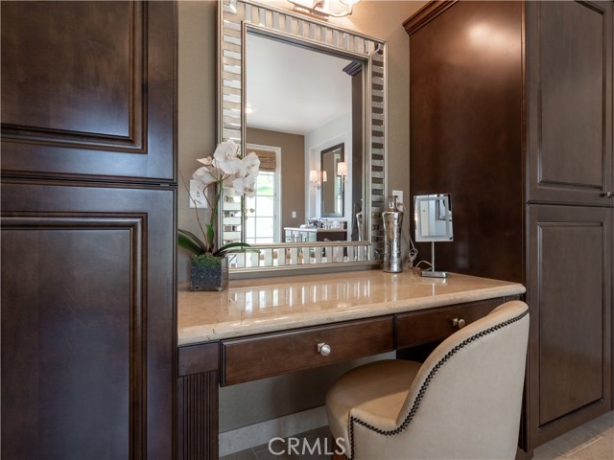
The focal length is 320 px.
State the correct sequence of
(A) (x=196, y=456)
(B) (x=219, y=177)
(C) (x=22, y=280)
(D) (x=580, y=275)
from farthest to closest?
(D) (x=580, y=275)
(B) (x=219, y=177)
(A) (x=196, y=456)
(C) (x=22, y=280)

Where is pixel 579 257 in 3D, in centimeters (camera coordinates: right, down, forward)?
(128, 13, 152)

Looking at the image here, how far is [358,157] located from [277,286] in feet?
2.83

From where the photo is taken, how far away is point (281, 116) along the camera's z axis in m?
1.56

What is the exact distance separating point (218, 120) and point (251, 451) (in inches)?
59.7

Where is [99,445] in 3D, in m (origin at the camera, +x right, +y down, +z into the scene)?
(-0.44, 0.45, 0.68)

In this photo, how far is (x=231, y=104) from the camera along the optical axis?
1.42 metres

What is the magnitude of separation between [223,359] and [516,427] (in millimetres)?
863

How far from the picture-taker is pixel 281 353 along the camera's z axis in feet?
2.95

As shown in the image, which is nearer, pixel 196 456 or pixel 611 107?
pixel 196 456

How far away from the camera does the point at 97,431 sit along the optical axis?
2.22ft

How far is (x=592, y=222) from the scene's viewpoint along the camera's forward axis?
156cm

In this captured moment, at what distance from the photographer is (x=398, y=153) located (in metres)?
1.88

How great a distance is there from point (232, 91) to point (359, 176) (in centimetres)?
78

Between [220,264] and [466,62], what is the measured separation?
1.48 meters

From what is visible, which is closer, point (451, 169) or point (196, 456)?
point (196, 456)

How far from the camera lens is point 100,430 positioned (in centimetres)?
68

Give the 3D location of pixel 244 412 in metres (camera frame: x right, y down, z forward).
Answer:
(-0.29, 0.85, 1.51)

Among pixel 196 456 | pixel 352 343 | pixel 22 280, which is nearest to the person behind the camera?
pixel 22 280

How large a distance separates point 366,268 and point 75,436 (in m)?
1.40

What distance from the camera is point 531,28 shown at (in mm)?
1342

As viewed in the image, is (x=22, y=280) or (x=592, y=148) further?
(x=592, y=148)

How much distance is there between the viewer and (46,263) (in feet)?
2.06
